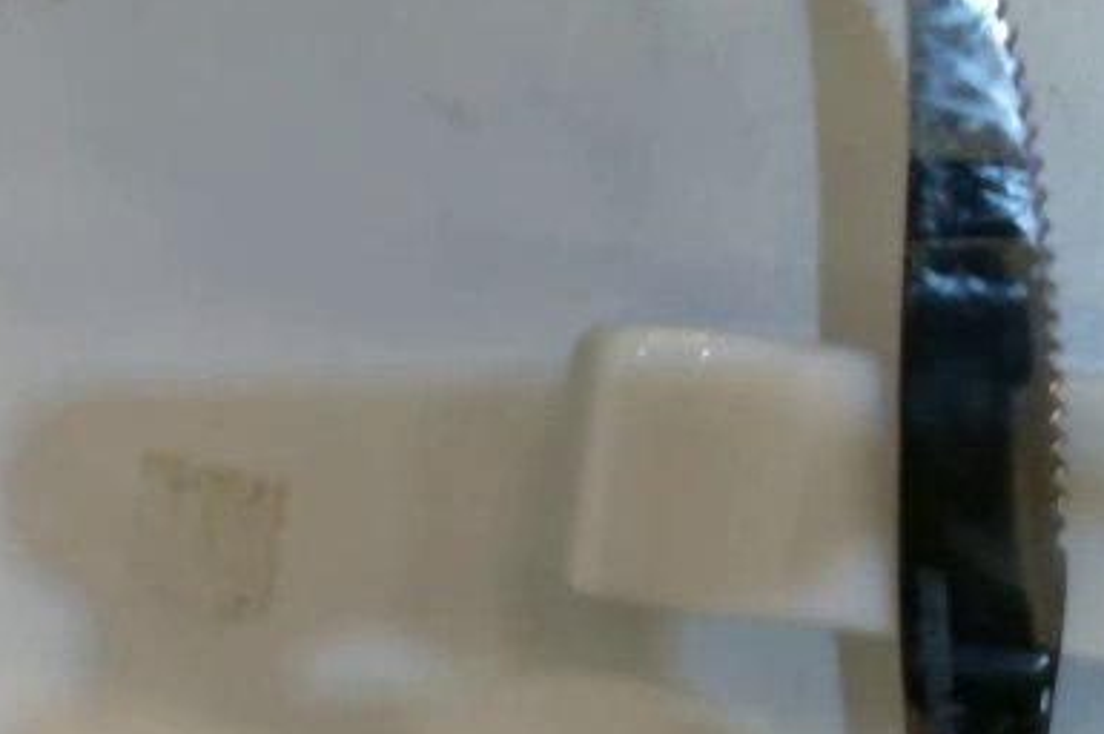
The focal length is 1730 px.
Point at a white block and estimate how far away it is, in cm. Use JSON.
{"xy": [715, 471], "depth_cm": 20.3}
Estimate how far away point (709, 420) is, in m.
0.203
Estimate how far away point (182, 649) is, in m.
0.226
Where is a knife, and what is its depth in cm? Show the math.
Location: (979, 517)
Opposite edges: (898, 574), (1065, 574)
Size in pixels = 1065 − 898 = 167 px
True size ≈ 1.8 cm
Depth = focal length × true size / size in pixels = 1730 × 1.8 / 167 = 18.6 cm
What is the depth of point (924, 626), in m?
0.194
